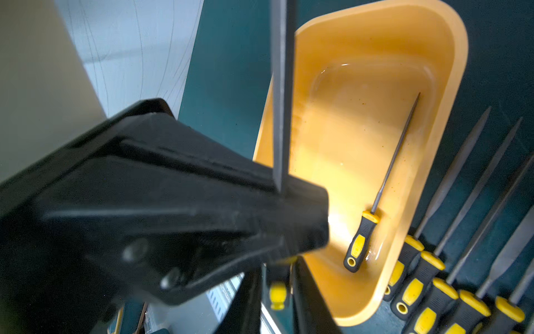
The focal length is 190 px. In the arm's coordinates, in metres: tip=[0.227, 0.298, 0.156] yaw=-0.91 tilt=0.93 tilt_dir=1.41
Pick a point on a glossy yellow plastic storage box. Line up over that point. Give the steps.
Glossy yellow plastic storage box: pixel (377, 52)
Spot straight below the gripper: (357, 235)
Error right in the picture ≈ 0.034 m
Error up in the picture ≈ 0.177 m
Picture right, in the arm's axes = (cos(yaw), sin(yaw)) = (cos(-0.91), sin(-0.91)) = (0.614, -0.790)
Picture up, in the arm's axes = (-sin(yaw), cos(yaw)) = (0.790, 0.614)
Move = error right × picture right + error up × picture up = 0.034 × (0.614, -0.790) + 0.177 × (0.790, 0.614) = (0.161, 0.082) m
Goal = tip + move = (0.227, 0.298) + (0.161, 0.082) = (0.388, 0.380) m
Distance to move = √(0.161² + 0.082²) = 0.181 m
Lined up before moving (within 0.02 m)? 0.181 ≥ 0.02, so no
